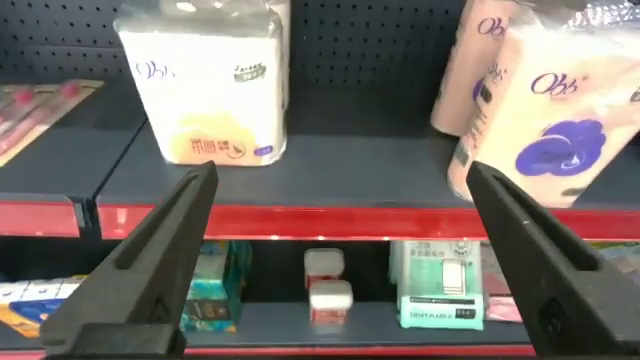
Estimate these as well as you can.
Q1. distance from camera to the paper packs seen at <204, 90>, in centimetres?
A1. 35 cm.

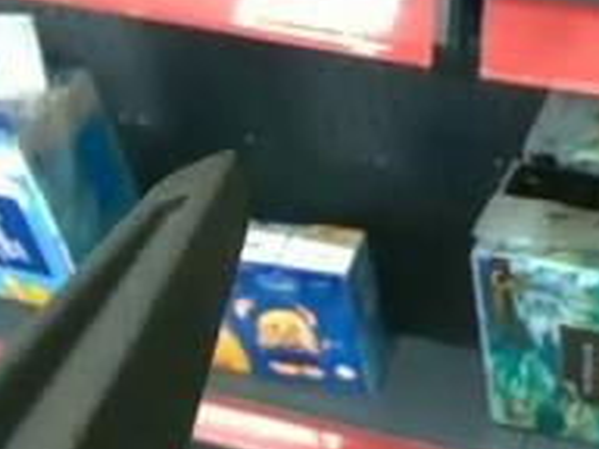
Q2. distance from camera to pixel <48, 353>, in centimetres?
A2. 10 cm.

